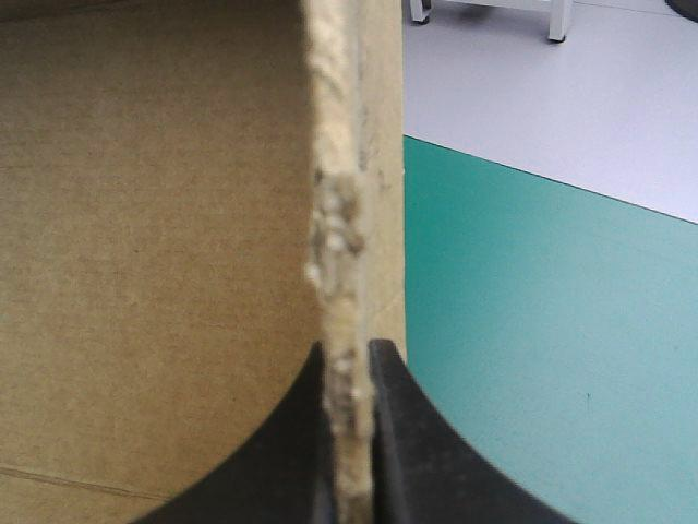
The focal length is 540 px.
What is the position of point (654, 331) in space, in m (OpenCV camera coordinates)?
(0.263, 0.081, 0.465)

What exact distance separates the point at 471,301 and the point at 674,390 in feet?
0.575

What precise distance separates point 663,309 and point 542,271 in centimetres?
10.4

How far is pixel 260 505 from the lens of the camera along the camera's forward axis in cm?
6.2

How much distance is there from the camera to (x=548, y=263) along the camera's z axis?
0.525m

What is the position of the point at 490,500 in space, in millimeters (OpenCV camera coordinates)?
(17, 31, 64)

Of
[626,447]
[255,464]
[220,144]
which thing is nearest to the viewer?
[255,464]

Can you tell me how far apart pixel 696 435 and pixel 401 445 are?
438 mm

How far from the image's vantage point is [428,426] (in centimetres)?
8.4

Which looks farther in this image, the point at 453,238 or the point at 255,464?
the point at 453,238

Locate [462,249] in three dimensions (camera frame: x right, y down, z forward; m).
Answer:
(0.119, 0.013, 0.556)

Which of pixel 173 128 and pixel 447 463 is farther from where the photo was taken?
pixel 173 128

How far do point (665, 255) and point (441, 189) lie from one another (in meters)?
0.229

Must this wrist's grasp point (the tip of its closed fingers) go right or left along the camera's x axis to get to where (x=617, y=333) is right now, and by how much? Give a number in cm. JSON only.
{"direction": "right", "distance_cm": 23.2}

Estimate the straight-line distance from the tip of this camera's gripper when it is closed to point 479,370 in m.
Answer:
0.382

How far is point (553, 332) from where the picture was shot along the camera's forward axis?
48.3cm

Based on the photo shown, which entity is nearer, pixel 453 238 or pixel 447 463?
pixel 447 463

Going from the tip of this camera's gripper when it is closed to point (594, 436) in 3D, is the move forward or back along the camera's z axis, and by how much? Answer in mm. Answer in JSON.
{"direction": "forward", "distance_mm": 304}

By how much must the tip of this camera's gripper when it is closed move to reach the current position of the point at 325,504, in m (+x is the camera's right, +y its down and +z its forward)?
(-0.004, -0.001, -0.059)

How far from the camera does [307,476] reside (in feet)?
0.227

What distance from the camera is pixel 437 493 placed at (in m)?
0.066

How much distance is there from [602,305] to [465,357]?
5.22 inches

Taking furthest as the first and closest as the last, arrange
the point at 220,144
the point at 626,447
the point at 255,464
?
the point at 626,447, the point at 220,144, the point at 255,464

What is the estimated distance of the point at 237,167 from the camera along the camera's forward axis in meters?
0.199

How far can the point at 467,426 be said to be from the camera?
0.451m

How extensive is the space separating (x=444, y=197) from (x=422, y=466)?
546mm

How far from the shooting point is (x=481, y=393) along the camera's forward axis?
464 mm
